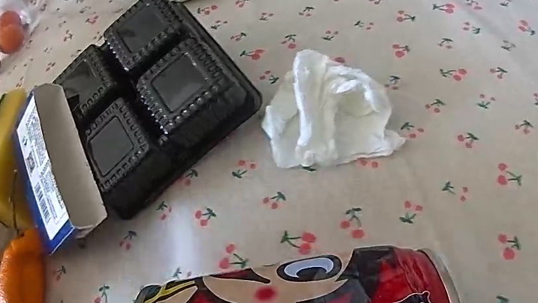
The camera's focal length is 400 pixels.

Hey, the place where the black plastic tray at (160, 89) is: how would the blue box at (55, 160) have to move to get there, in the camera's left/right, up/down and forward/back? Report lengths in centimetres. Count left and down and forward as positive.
[-5.7, -3.9, 1.5]
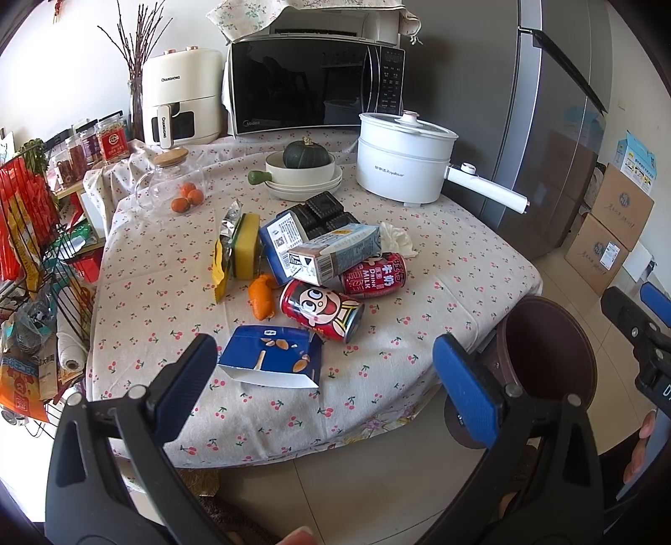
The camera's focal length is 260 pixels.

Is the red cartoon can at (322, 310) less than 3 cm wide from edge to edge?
no
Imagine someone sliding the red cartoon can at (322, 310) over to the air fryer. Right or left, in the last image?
left
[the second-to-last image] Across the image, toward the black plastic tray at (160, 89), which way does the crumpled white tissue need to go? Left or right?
left
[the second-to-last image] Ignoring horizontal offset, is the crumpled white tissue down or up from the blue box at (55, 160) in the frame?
up
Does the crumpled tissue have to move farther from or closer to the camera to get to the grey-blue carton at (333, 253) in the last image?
closer
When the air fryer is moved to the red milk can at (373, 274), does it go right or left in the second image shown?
right
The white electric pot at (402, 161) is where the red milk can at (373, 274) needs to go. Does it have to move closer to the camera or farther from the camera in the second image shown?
farther
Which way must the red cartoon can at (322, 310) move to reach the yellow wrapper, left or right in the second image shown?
left
